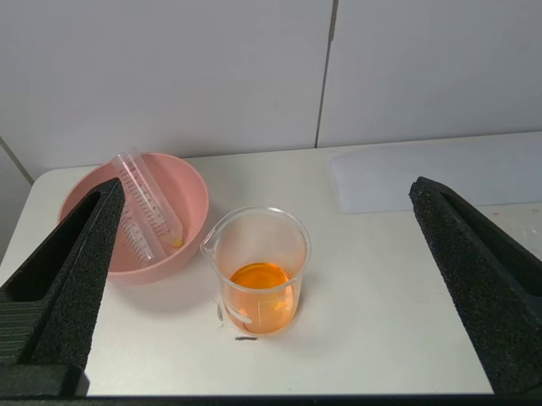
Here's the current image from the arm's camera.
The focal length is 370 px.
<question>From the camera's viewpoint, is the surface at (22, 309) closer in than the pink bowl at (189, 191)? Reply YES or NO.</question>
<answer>YES.</answer>
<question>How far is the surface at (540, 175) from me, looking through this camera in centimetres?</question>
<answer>47.3</answer>
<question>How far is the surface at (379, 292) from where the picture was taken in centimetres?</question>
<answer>38.1</answer>
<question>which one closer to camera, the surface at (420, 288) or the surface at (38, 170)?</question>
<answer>surface at (420, 288)</answer>
